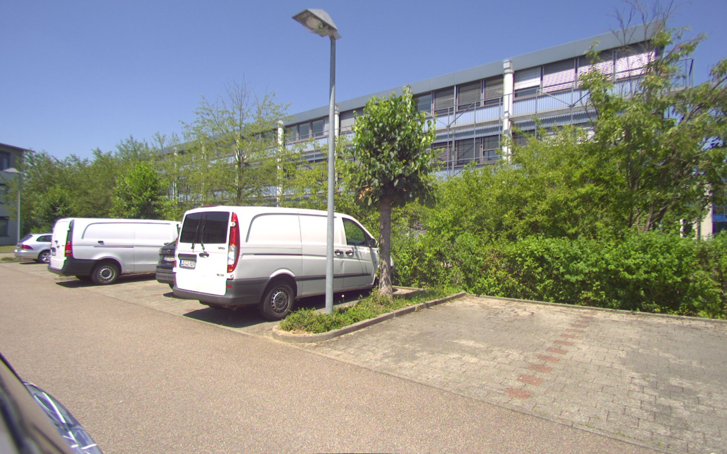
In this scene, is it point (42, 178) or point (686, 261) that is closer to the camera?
point (686, 261)

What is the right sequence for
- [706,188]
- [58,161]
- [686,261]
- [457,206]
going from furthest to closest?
[58,161], [457,206], [706,188], [686,261]

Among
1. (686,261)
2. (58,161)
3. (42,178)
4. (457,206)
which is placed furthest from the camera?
(58,161)

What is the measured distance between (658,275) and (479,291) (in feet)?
10.7

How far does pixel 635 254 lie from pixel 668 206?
2.97 metres

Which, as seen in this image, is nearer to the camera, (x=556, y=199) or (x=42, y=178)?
(x=556, y=199)

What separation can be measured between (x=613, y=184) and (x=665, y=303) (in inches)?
117

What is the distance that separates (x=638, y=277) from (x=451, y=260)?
3.75m

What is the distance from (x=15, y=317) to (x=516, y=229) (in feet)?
33.5

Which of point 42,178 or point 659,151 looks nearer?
point 659,151

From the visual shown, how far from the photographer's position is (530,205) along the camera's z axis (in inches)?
387

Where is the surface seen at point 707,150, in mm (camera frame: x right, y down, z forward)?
(7304, -1530, 7892)

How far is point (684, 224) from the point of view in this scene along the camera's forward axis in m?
6.59

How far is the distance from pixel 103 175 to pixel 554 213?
1234 inches

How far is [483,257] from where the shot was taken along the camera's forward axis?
891 centimetres

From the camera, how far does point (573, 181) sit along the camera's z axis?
8386mm

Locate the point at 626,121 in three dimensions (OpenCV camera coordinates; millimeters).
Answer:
(5984, -2263, 8427)

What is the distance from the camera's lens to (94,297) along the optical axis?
8746mm

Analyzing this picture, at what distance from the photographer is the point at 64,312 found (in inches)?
280

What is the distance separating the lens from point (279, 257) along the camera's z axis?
6235 millimetres

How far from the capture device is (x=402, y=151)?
6740 mm

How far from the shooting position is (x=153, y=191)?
1394cm

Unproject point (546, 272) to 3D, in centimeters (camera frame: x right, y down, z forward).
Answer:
(399, 95, 798)
